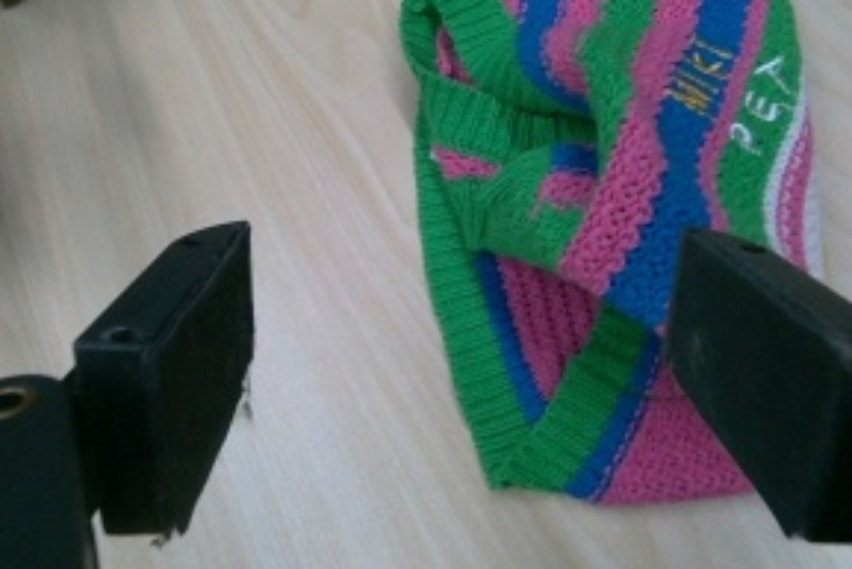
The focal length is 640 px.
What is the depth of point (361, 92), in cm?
25.4
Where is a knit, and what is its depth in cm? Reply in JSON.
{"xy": [599, 42], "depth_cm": 17.5}
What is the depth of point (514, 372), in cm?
19.3
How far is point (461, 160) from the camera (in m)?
0.21
